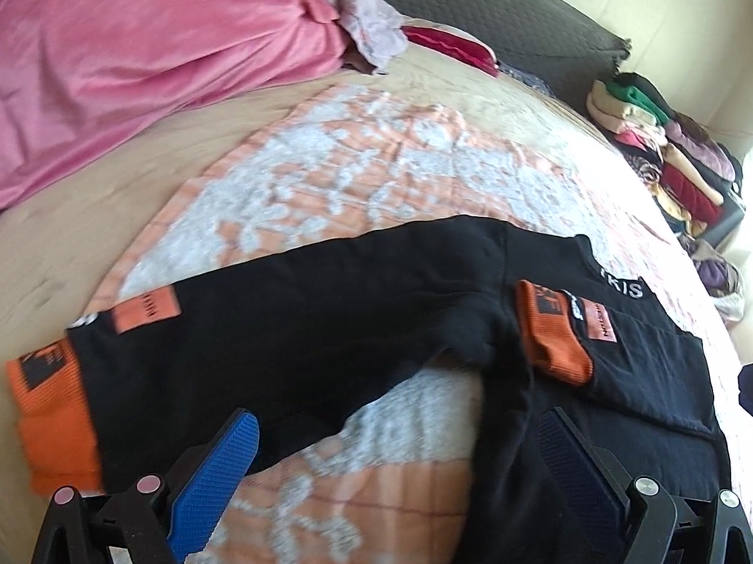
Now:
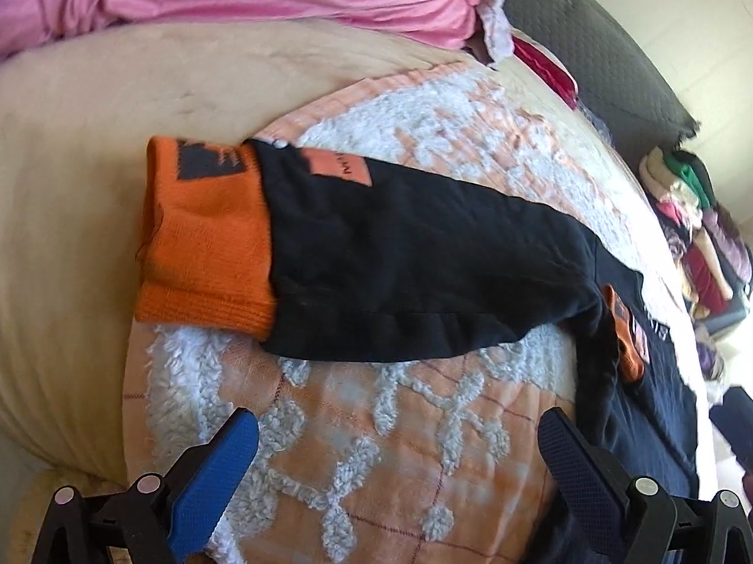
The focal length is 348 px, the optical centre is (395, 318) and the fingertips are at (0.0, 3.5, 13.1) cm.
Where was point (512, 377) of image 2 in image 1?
[347, 469]
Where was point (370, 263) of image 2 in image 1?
[166, 407]
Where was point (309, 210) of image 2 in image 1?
[117, 376]
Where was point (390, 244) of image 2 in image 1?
[186, 377]
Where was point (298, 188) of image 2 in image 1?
[106, 358]
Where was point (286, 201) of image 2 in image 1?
[98, 377]
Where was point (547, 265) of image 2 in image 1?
[411, 302]
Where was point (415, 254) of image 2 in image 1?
[208, 379]
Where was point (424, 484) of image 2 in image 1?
out of view
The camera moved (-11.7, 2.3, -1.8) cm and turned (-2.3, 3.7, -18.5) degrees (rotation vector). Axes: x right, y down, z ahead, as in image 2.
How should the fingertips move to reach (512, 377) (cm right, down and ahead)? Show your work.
Match in image 1: (347, 469)
Lens distortion: small
Corrected for the turn = (347, 469) rotated by (2.3, -3.7, 18.5) degrees = (282, 429)
Disparity in x = 282 − 512 = -230 px
Pixels from centre = 282 − 395 = -113 px
Depth = (focal length × move right − pixels from centre × move ahead) / disparity = (348 × (-11.7) − (-113) × (-1.8)) / (-230) = (-4071.6 − 203.4) / (-230) = -4275 / (-230) = 18.6 cm
Right of the camera ≈ 6.6 cm
Down from the camera ≈ 3.3 cm
Offset = (right, down, depth) − fingertips = (6.6, 3.3, 18.6) − (0.0, 3.5, 13.1) = (6.6, -0.2, 5.5) cm
If I closed now, would that point be between the fingertips? no
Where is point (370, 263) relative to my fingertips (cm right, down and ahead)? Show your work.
Match in image 1: (166, 407)
Lens distortion: too large to triangulate
Estimated depth ≈ 15.1 cm
Right of the camera = (x − centre x) × depth / focal length = (370 − 395) × 15.1 / 348 = -1.1 cm
Down from the camera = (y − centre y) × depth / focal length = (263 − 318) × 15.1 / 348 = -2.4 cm
Offset = (right, down, depth) − fingertips = (-1.1, -2.4, 15.1) − (0.0, 3.5, 13.1) = (-1.1, -5.9, 2.0) cm
If I closed now, would that point be between the fingertips? no
